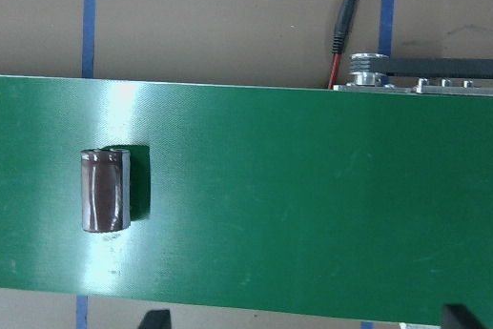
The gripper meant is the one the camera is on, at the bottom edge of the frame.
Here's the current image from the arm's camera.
What's the spacing between the jaw tips and the capacitor @ [106, 167]?
1) 7.0 inches
2) 2.2 inches
3) 3.9 inches
-> 1
